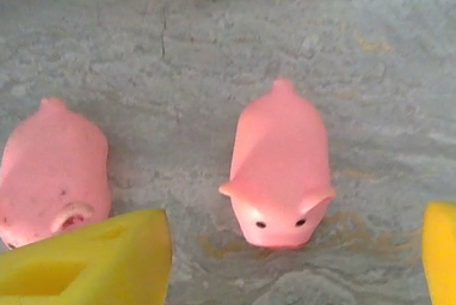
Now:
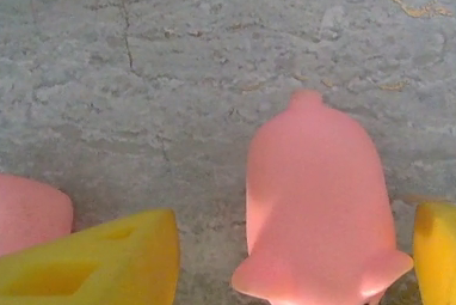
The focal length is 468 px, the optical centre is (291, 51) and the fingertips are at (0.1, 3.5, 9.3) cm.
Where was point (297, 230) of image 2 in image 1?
[266, 164]
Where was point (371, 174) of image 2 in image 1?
[319, 139]
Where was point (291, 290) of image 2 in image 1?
[255, 200]
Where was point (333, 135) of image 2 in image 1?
[297, 111]
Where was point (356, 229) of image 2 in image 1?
[303, 168]
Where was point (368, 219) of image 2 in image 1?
[312, 166]
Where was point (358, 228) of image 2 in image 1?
[305, 168]
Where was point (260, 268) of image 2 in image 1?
[236, 186]
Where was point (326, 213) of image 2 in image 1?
[286, 156]
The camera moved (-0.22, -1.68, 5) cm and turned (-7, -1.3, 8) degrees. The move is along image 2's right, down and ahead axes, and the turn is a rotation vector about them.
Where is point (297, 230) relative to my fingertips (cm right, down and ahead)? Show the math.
Match in image 1: (266, 164)
Lens distortion: small
Corrected for the turn = (266, 164) rotated by (7, 1.3, -8) degrees = (289, 107)
Disparity in y = 107 - 230 = -123 px
Pixels from centre = 107 - 51 = 56 px
Depth = (focal length * move down - pixels from centre * move ahead) / disparity = (468 * (-1.68) - 56 * 5) / (-123) = (-786.24 - 280) / (-123) = -1066.24 / (-123) = 8.7 cm
Right of the camera = (x - centre x) * depth / focal length = (297 - 291) * 8.7 / 468 = 0.1 cm
Down from the camera = (y - centre y) * depth / focal length = (230 - 51) * 8.7 / 468 = 3.3 cm
Offset = (right, down, depth) - fingertips = (0.1, 3.3, 8.7) - (0.1, 3.5, 9.3) = (0.0, -0.2, -0.6) cm
Between the fingers? yes
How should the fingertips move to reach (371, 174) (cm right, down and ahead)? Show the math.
Match in image 1: (319, 139)
Lens distortion: small
Corrected for the turn = (319, 139) rotated by (7, 1.3, -8) degrees = (337, 76)
Disparity in y = 76 - 174 = -98 px
Pixels from centre = 76 - 51 = 25 px
Depth = (focal length * move down - pixels from centre * move ahead) / disparity = (468 * (-1.68) - 25 * 5) / (-98) = (-786.24 - 125) / (-98) = -911.24 / (-98) = 9.3 cm
Right of the camera = (x - centre x) * depth / focal length = (371 - 291) * 9.3 / 468 = 1.6 cm
Down from the camera = (y - centre y) * depth / focal length = (174 - 51) * 9.3 / 468 = 2.4 cm
Offset = (right, down, depth) - fingertips = (1.6, 2.4, 9.3) - (0.1, 3.5, 9.3) = (1.5, -1.1, 0.0) cm
Between the fingers? yes
